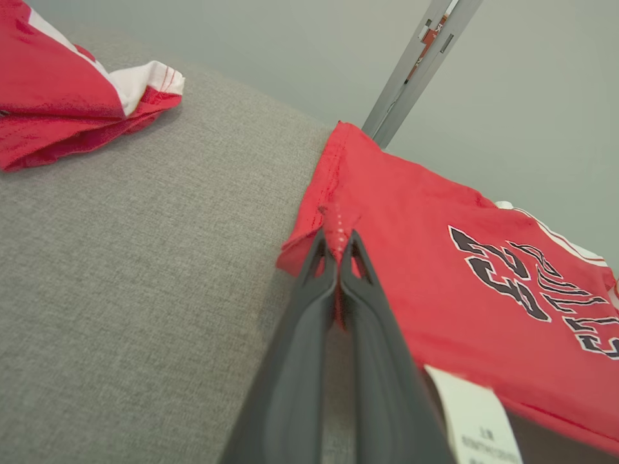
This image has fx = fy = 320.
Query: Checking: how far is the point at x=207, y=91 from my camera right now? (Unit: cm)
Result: 30.6
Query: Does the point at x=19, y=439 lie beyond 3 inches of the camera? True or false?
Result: True
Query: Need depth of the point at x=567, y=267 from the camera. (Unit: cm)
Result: 28.8
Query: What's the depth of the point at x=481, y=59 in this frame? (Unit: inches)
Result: 22.5
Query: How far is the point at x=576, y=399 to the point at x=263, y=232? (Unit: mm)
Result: 217
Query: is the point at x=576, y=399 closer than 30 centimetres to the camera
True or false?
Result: True
